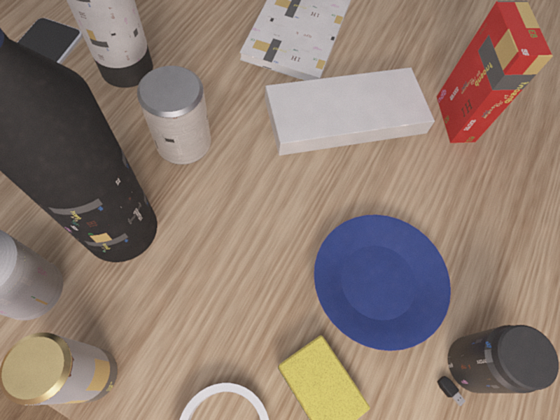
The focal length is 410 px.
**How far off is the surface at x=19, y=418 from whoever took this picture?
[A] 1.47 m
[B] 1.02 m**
B

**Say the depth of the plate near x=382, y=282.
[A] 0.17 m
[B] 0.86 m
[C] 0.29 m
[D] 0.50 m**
D

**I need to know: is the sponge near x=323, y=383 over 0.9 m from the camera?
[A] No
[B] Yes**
A

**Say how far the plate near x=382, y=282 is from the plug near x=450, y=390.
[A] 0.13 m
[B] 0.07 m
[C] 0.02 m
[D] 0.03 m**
A

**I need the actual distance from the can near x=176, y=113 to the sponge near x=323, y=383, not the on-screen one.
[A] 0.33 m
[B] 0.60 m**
A

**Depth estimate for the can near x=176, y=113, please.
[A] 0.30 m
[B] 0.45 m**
B

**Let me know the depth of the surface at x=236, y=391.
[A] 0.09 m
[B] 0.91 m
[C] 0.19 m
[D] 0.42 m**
D

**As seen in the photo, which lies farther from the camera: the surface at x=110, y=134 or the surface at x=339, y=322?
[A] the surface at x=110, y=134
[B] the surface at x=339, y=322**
B

